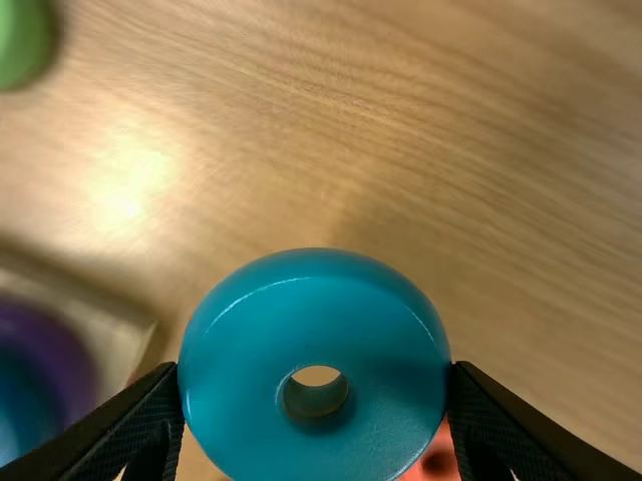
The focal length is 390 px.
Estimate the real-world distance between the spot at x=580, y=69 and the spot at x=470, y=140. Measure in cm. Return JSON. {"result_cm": 4.9}
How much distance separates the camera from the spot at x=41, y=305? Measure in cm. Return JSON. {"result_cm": 14.7}
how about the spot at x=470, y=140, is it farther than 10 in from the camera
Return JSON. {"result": false}
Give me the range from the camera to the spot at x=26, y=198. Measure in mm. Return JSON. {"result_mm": 161}
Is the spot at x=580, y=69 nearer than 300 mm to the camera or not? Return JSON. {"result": true}
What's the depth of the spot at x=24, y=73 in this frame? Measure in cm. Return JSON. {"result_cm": 14.4}
